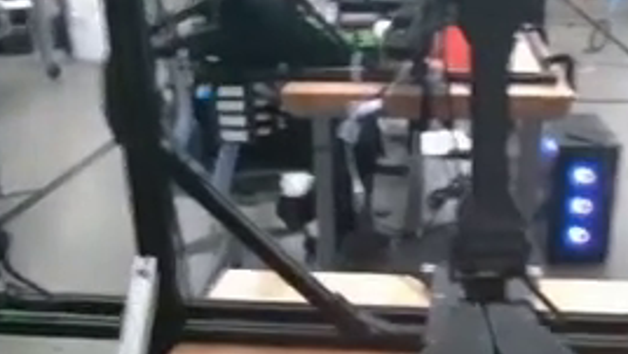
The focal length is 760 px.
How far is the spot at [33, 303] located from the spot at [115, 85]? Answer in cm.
about 33.5 cm
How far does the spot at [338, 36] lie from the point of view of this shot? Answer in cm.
about 237.8 cm
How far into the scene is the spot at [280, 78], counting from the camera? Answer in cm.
about 233.8 cm
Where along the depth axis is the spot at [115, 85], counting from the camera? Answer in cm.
about 77.9 cm
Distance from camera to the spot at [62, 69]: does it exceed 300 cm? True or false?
true
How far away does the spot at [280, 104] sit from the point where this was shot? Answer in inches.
about 91.0 in
